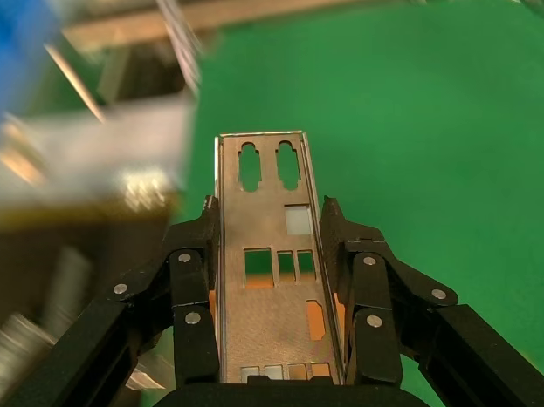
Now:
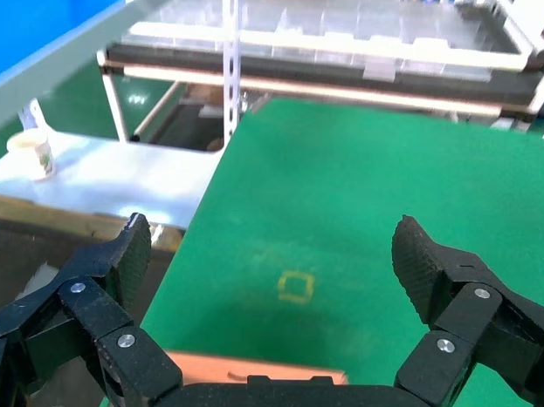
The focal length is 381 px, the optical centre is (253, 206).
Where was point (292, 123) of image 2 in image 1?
[252, 52]
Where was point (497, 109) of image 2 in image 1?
out of view
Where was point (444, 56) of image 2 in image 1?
out of view
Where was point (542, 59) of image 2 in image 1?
out of view
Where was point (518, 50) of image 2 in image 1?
out of view
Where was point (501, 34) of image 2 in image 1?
out of view
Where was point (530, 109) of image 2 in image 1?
out of view
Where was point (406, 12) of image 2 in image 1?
out of view
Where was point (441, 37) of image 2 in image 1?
out of view
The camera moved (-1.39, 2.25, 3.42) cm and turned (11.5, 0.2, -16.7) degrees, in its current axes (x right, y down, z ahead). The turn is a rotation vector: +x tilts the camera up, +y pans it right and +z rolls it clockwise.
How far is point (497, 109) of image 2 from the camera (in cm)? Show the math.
Same point in image 1: out of view, so can't triangulate
Estimated depth ≈ 82.2 cm
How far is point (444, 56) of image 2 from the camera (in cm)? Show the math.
Same point in image 1: out of view, so can't triangulate
Estimated depth ≈ 77.7 cm
